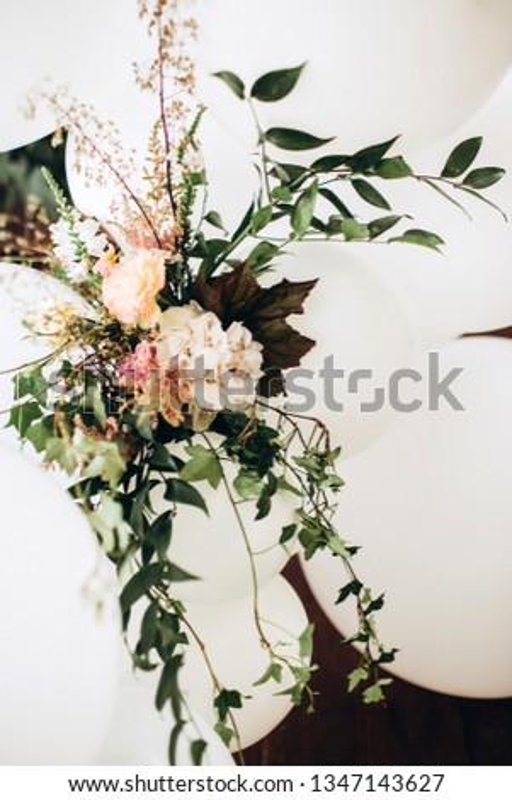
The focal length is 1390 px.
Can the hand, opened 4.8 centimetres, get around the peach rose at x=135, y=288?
no
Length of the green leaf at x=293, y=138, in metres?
0.068 metres
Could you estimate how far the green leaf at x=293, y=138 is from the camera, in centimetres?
138.2 centimetres
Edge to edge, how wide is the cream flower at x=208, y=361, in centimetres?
11.6 centimetres
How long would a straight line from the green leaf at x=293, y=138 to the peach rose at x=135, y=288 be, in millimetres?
226 millimetres
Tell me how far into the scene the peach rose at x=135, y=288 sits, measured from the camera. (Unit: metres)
1.314 metres
